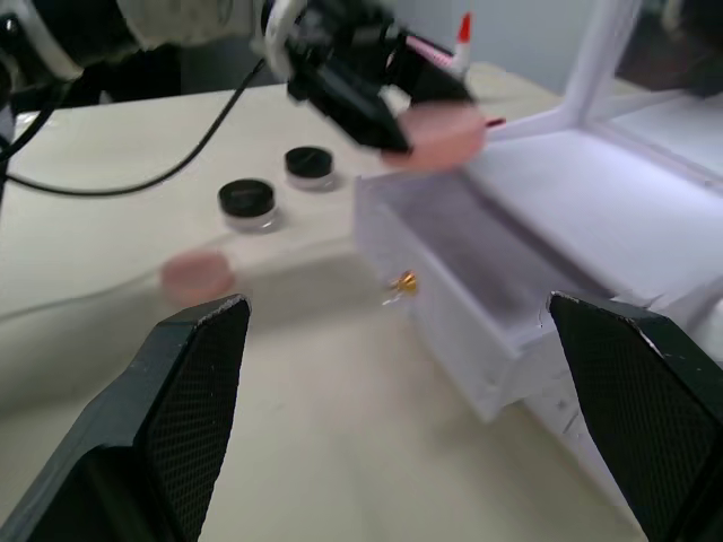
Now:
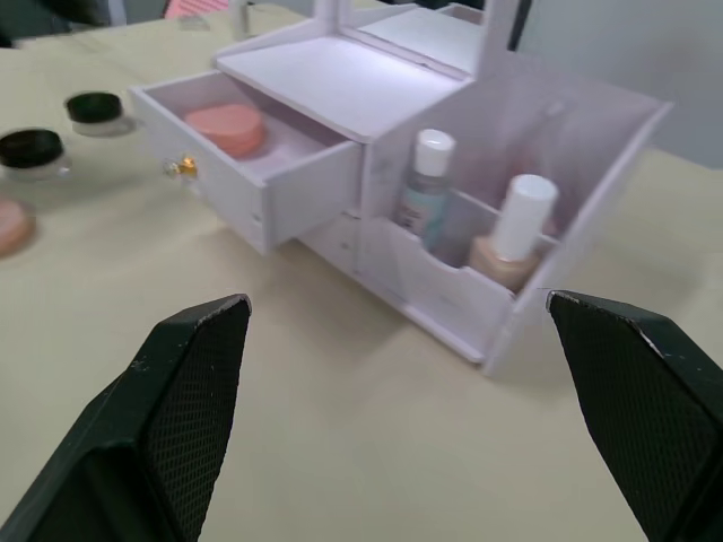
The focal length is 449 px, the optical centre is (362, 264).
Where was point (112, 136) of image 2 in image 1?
[317, 191]
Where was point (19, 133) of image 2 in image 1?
[240, 184]
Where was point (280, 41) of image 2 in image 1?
[520, 133]
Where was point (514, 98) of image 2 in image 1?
out of view
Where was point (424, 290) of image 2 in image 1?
hidden
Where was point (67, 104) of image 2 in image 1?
[286, 155]
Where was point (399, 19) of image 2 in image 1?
[660, 111]
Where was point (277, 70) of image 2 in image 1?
[519, 174]
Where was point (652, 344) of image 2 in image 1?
on the gripper
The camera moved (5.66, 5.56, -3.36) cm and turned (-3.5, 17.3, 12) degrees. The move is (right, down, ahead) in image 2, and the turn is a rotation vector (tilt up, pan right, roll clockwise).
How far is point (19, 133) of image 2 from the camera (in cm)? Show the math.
In image 1: (240, 184)
Lens distortion: small
Corrected for the turn = (240, 184) rotated by (3.5, -17.3, -12) degrees = (54, 189)
Disparity in y = 189 - 133 = 56 px
Pixels from centre = 189 - 264 = -75 px
Depth = (focal length * move down - pixels from centre * move ahead) / disparity = (449 * 5.56 - (-75) * (-3.36)) / 56 = (2496.44 - 252) / 56 = 2244.44 / 56 = 40.1 cm
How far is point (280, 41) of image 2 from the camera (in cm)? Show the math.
In image 1: (520, 133)
Lens distortion: small
Corrected for the turn = (520, 133) rotated by (3.5, -17.3, -12) degrees = (349, 94)
Disparity in x = 349 - 280 = 69 px
Pixels from centre = 349 - 362 = -13 px
Depth = (focal length * move right - pixels from centre * move ahead) / disparity = (449 * 5.66 - (-13) * (-3.36)) / 69 = (2541.34 - 43.68) / 69 = 2497.66 / 69 = 36.2 cm
